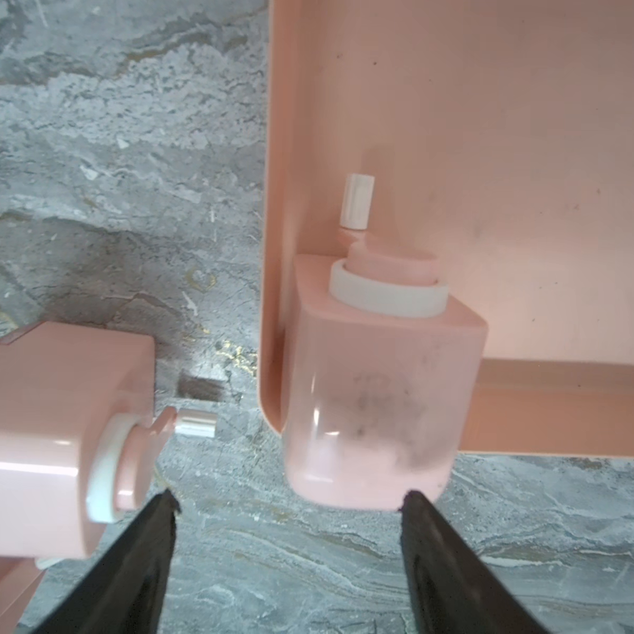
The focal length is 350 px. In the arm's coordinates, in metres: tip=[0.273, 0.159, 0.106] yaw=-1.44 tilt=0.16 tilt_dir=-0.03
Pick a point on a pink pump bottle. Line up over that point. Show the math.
Pink pump bottle: at (386, 342)
Where the gripper would land: (291, 471)
Gap right in the image ≈ 0.026 m
Gap up in the image ≈ 0.041 m
Image right, in the arm's axes = (cos(yaw), sin(yaw)) = (cos(-1.44), sin(-1.44)) = (0.130, -0.991)
Image up, in the arm's axes = (-sin(yaw), cos(yaw)) = (0.991, 0.130)
Move = gap right × image right + gap up × image up = 0.026 × (0.130, -0.991) + 0.041 × (0.991, 0.130) = (0.044, -0.020) m
Target = tip + move = (0.273, 0.159) + (0.044, -0.020) = (0.317, 0.139) m
Length of the move = √(0.044² + (-0.020)²) = 0.048 m
Lined up already (within 0.02 m)? 0.048 ≥ 0.02, so no
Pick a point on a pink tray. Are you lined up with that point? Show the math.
Pink tray: at (587, 146)
Where the gripper would land: (291, 471)
Gap right in the image ≈ 0.132 m
Gap up in the image ≈ 0.096 m
Image right, in the arm's axes = (cos(yaw), sin(yaw)) = (cos(-1.44), sin(-1.44)) = (0.130, -0.991)
Image up, in the arm's axes = (-sin(yaw), cos(yaw)) = (0.991, 0.130)
Move = gap right × image right + gap up × image up = 0.132 × (0.130, -0.991) + 0.096 × (0.991, 0.130) = (0.112, -0.118) m
Target = tip + move = (0.273, 0.159) + (0.112, -0.118) = (0.385, 0.041) m
Length of the move = √(0.112² + (-0.118)²) = 0.163 m
Lined up (within 0.02 m)? 0.163 ≥ 0.02, so no
